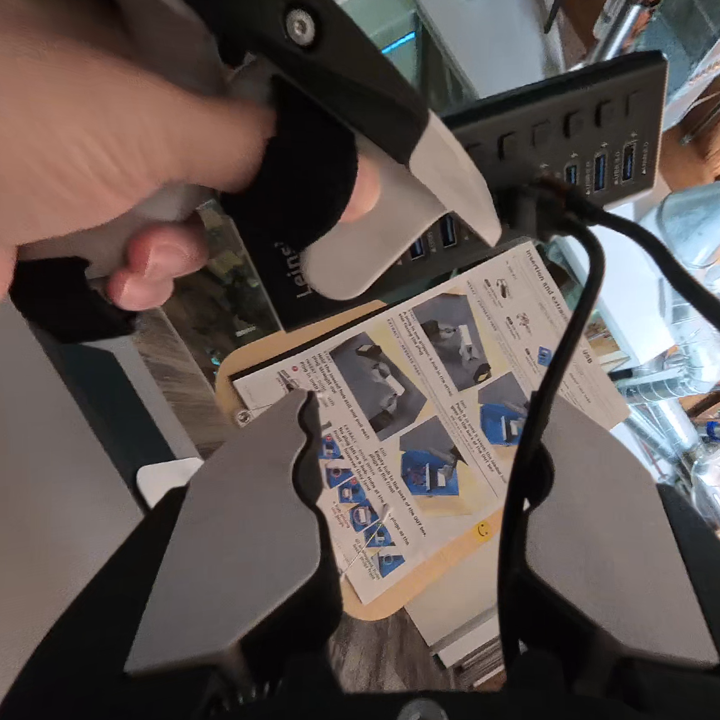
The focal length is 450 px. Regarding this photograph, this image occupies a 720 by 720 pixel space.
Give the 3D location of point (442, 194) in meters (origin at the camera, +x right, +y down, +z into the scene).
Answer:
(0.026, -0.048, 0.139)

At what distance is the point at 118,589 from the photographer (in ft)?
0.24

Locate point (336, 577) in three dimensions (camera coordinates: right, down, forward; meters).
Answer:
(-0.003, 0.037, 0.073)

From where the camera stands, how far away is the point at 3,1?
0.11 m

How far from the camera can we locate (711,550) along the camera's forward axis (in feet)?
0.21

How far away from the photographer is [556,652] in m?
0.06

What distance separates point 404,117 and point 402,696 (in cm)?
12.4

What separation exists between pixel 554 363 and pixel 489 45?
358.9 cm

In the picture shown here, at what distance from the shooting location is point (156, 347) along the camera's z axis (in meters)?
2.73

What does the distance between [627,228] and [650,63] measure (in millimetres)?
72

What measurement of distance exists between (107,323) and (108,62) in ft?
0.24

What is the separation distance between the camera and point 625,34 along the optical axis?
2.10 meters

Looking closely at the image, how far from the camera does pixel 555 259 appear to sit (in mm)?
3655

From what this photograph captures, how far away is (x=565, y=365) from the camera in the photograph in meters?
0.12

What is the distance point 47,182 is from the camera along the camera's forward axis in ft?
0.34

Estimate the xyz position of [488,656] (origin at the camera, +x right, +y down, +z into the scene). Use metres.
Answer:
(1.308, 3.018, 4.057)
